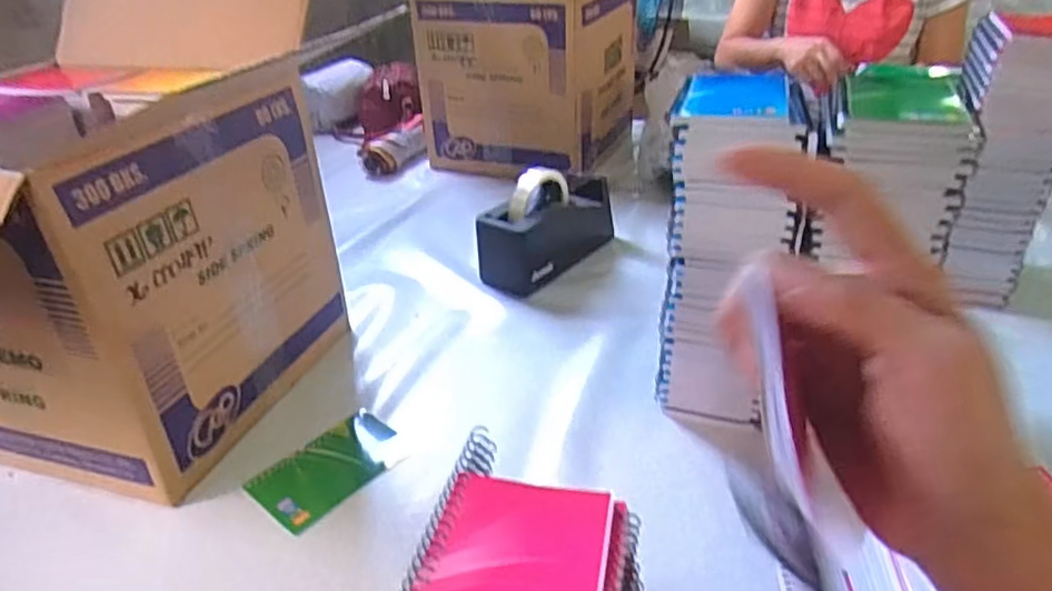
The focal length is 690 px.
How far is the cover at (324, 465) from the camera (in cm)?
60.0
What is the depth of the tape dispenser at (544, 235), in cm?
87.9
